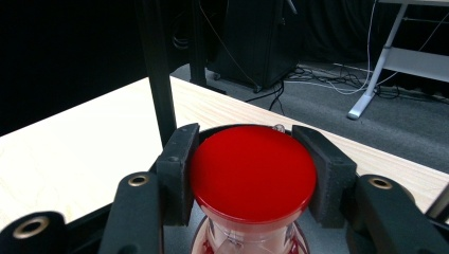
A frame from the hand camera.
How much is the width of the red lid (centimetres)?
Answer:
3.9
From where this photo was taken, how far away is the red lid (centimetres)?
Answer:
7.2
